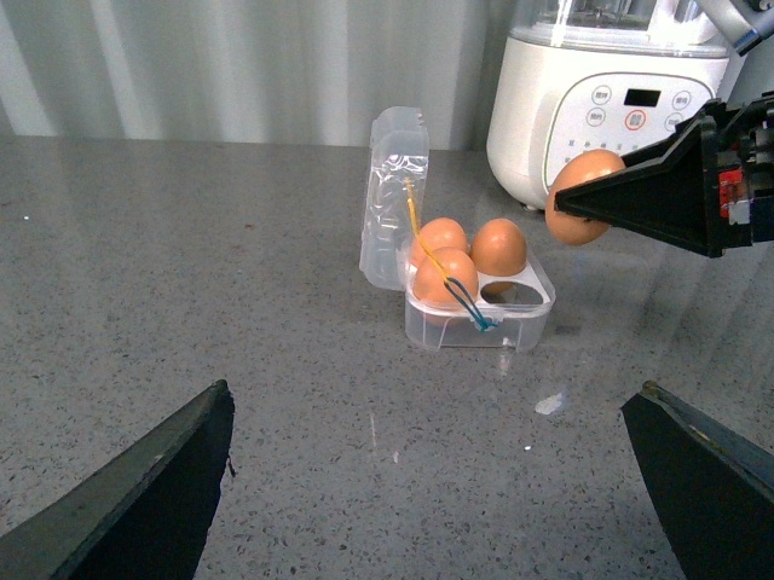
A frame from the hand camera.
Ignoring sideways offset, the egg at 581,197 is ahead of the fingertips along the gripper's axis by 17 cm.
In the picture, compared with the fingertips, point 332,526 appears lower.
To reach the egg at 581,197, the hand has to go right.
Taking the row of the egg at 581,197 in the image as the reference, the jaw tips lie below it.
